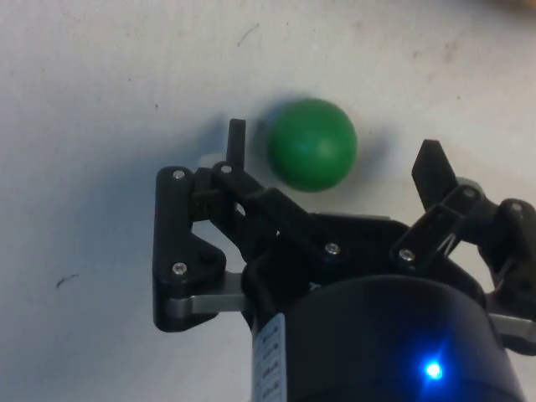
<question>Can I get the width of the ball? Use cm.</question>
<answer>4.2 cm</answer>
